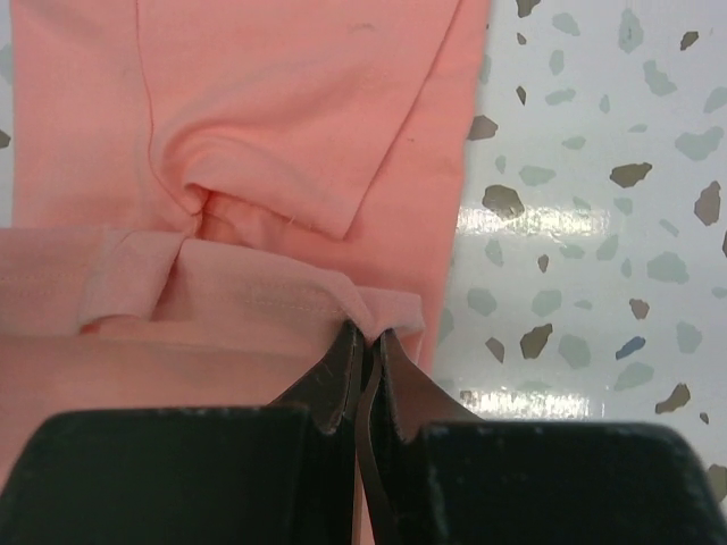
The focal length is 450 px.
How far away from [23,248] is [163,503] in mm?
184

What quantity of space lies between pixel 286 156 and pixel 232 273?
0.247 feet

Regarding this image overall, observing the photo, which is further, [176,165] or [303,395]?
[176,165]

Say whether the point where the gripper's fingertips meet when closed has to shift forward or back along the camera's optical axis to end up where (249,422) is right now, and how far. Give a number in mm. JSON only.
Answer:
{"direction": "back", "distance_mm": 116}

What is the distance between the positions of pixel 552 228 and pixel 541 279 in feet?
0.084

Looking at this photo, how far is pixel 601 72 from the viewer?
21.2cm

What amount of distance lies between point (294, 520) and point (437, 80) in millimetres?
211

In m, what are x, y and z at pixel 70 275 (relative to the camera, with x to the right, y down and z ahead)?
(-0.116, -0.002, 0.170)

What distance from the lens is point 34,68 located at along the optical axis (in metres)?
0.229

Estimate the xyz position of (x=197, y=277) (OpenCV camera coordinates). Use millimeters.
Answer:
(-65, -1, 165)

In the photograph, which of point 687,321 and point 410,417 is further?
point 687,321

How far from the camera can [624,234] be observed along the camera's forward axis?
216 millimetres

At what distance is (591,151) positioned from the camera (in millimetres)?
215

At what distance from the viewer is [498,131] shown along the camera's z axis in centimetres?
21.7

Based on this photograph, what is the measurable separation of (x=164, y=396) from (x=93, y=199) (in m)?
0.108

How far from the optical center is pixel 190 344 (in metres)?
0.181

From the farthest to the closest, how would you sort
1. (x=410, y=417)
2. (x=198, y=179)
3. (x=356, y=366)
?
(x=198, y=179) > (x=356, y=366) > (x=410, y=417)

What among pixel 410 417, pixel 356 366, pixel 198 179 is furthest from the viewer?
pixel 198 179

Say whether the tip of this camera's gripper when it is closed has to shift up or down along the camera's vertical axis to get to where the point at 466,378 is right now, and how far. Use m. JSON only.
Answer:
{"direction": "down", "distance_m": 0.032}

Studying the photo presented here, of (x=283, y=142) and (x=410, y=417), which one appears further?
(x=283, y=142)

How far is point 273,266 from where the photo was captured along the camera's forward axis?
0.503ft

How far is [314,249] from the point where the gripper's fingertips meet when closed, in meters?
0.081

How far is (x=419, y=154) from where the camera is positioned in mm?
212

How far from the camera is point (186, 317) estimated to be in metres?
0.175

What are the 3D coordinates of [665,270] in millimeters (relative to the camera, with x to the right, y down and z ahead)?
(143, -4, 216)

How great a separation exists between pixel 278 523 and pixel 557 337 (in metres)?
0.213

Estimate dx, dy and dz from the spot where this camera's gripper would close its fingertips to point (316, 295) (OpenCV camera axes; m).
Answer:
(-0.018, -0.012, 0.002)
